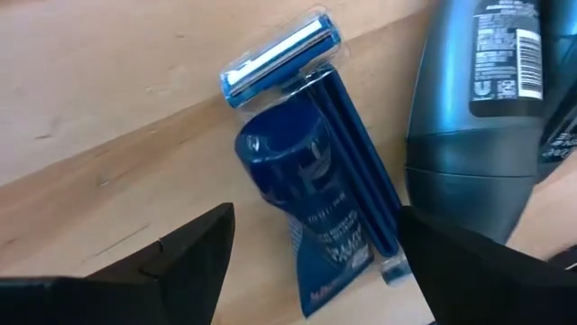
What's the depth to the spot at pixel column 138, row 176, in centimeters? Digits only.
10.6
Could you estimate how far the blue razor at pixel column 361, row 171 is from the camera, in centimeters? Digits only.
11.7
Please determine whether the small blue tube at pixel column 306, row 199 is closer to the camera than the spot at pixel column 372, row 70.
Yes
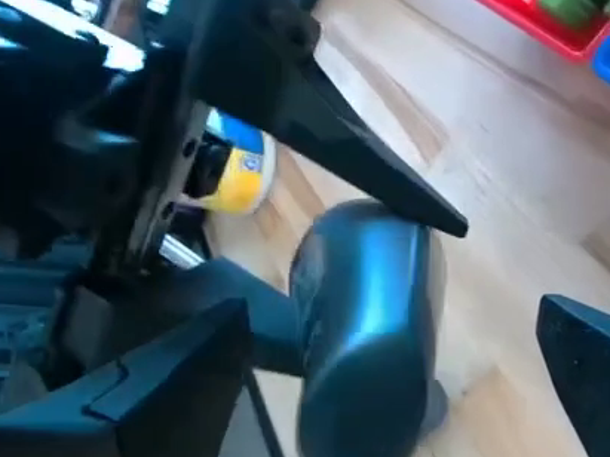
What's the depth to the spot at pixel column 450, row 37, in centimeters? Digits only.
37.1
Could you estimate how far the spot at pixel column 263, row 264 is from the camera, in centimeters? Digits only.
54.2
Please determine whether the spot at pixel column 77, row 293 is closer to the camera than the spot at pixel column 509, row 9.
Yes
